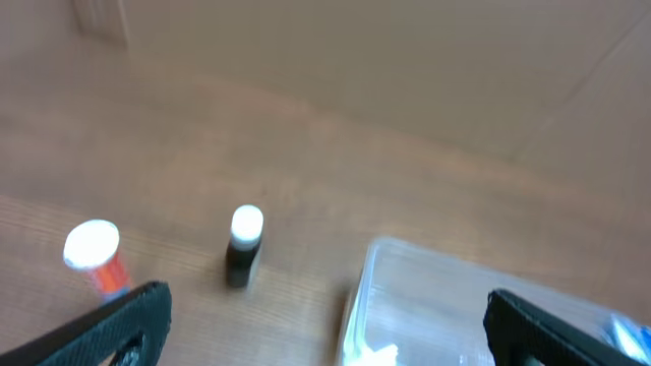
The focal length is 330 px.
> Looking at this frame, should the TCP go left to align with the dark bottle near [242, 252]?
yes
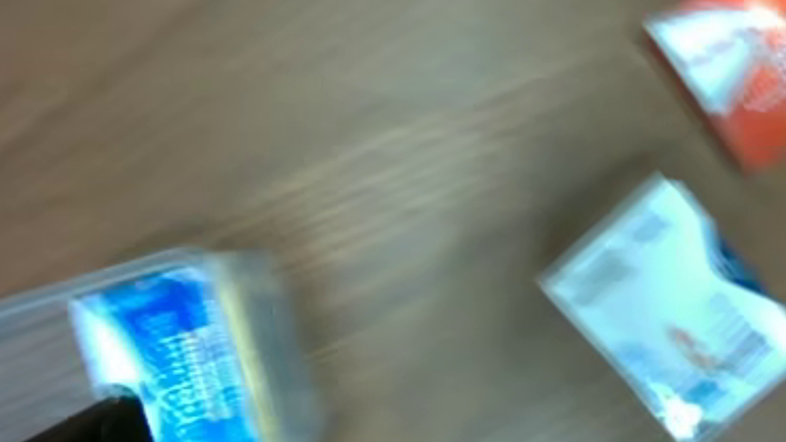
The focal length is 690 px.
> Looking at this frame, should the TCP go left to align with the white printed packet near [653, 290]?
no
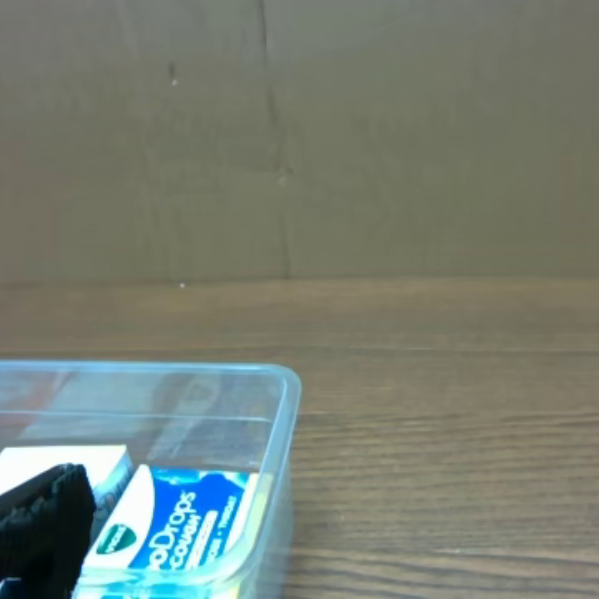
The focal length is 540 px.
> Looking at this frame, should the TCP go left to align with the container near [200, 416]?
yes
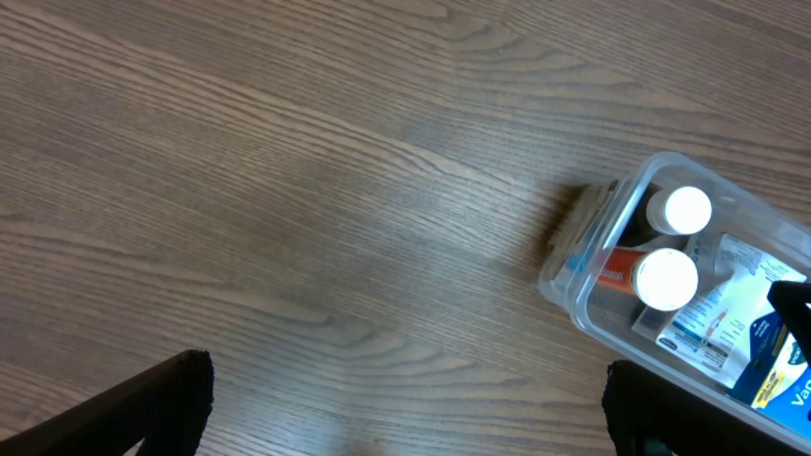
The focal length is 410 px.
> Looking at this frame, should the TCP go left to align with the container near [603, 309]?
no
